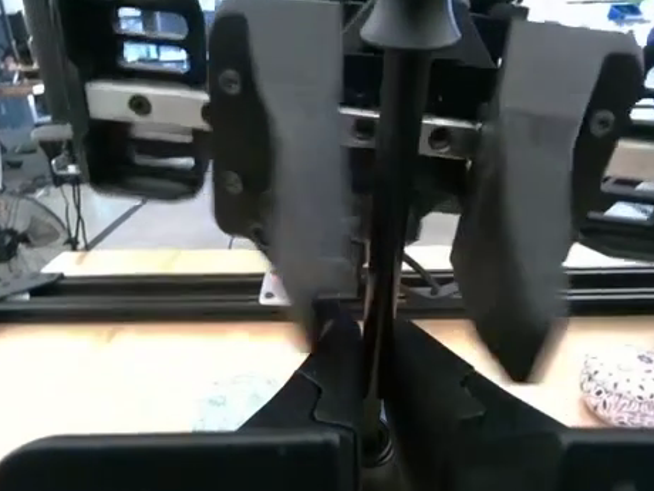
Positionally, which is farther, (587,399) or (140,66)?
(587,399)

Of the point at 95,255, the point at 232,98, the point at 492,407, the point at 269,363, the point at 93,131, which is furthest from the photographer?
the point at 95,255

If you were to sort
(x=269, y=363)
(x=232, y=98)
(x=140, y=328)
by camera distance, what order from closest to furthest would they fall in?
(x=232, y=98), (x=269, y=363), (x=140, y=328)

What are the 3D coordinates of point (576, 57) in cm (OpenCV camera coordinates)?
(5.5, -4.1, 10.2)

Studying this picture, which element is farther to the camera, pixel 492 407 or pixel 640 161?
pixel 640 161

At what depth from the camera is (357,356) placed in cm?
8.2

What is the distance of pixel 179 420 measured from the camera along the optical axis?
342 mm

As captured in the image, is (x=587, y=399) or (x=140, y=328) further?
(x=140, y=328)

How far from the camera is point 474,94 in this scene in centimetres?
10.4

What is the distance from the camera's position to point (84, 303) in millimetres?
474

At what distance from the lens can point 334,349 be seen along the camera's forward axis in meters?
0.084

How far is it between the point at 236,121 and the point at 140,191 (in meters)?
0.048

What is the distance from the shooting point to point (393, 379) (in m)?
0.085

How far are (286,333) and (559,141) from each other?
1.226 ft

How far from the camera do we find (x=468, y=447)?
0.177 ft

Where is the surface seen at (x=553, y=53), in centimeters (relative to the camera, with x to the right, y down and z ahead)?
(5.0, -4.2, 10.1)

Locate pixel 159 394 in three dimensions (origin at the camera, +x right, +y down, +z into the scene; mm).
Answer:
(-135, 120, 367)

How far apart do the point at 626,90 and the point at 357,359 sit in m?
0.087

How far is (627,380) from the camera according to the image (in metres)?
0.317

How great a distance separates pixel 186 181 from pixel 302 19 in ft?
0.189

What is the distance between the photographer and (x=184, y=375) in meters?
0.391

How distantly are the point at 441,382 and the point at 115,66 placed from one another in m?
0.113

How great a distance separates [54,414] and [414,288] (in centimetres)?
33.9
